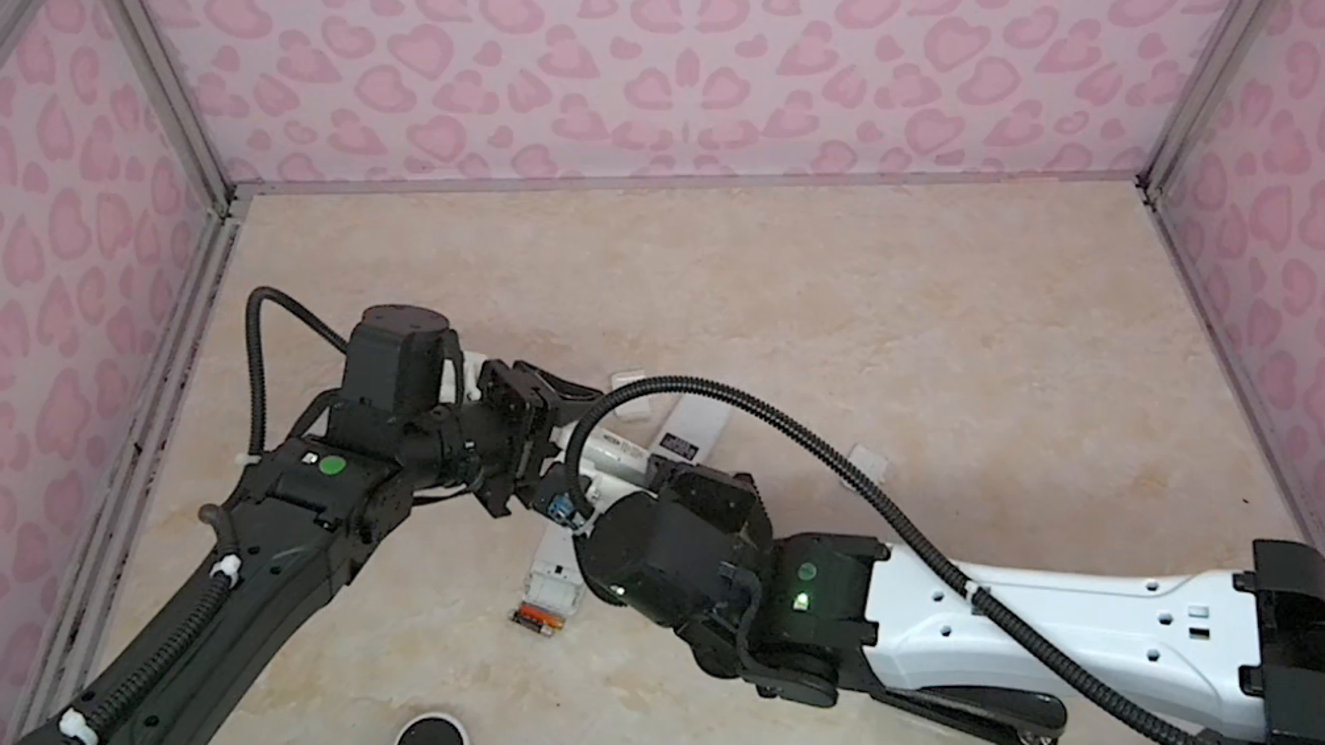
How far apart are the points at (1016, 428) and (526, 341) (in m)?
0.521
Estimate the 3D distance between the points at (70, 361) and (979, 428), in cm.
91.4
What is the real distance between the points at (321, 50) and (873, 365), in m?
0.704
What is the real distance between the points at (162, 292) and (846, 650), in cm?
93.7
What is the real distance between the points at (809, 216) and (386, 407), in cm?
71.4
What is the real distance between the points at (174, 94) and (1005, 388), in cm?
97.8
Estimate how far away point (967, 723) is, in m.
0.829
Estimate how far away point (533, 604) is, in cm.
88.6
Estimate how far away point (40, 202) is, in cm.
93.5
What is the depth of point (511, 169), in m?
1.247
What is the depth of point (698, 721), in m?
0.833
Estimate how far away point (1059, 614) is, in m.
0.480
